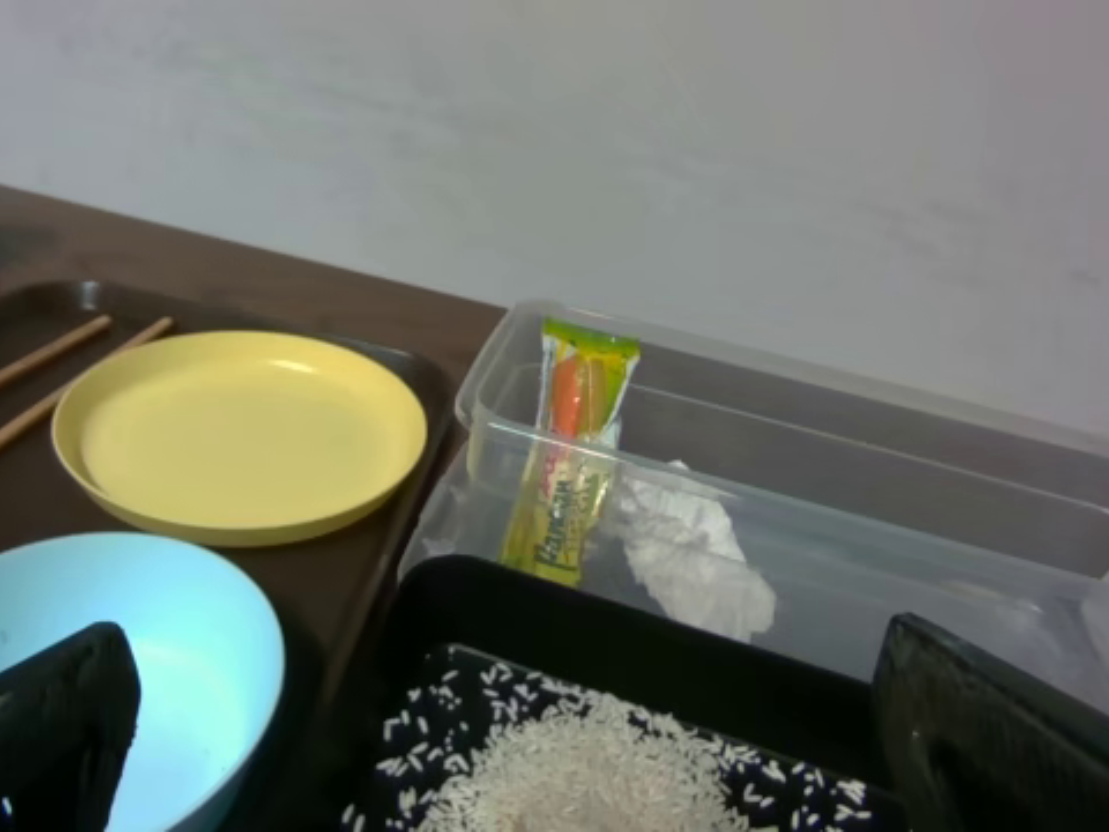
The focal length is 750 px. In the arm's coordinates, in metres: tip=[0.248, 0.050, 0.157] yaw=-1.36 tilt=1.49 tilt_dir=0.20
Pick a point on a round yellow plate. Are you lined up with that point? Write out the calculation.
Round yellow plate: at (243, 435)
Spot straight below the gripper: below the picture
Offset right in the picture ~ -0.116 m
Offset up in the picture ~ 0.280 m
Picture right, in the arm's axes = (cos(yaw), sin(yaw)) = (cos(-1.36), sin(-1.36)) = (0.209, -0.978)
Picture up, in the arm's axes = (-sin(yaw), cos(yaw)) = (0.978, 0.209)
Move = offset right * picture right + offset up * picture up = -0.116 * (0.209, -0.978) + 0.280 * (0.978, 0.209) = (0.250, 0.172) m
New position = tip + move = (0.248, 0.050) + (0.250, 0.172) = (0.498, 0.222) m
Length of the move = sqrt(0.250**2 + 0.172**2) = 0.303 m
Lined up (within 0.02 m)? 0.303 >= 0.02, so no
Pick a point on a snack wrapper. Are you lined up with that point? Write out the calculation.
Snack wrapper: at (592, 359)
Spot straight below the gripper: below the picture
Offset right in the picture ~ 0.056 m
Offset up in the picture ~ 0.258 m
Picture right, in the arm's axes = (cos(yaw), sin(yaw)) = (cos(-1.36), sin(-1.36)) = (0.209, -0.978)
Picture up, in the arm's axes = (-sin(yaw), cos(yaw)) = (0.978, 0.209)
Move = offset right * picture right + offset up * picture up = 0.056 * (0.209, -0.978) + 0.258 * (0.978, 0.209) = (0.264, -0.001) m
New position = tip + move = (0.248, 0.050) + (0.264, -0.001) = (0.512, 0.049) m
Length of the move = sqrt(0.264**2 + (-0.001)**2) = 0.264 m
Lined up (within 0.02 m)? 0.264 >= 0.02, so no
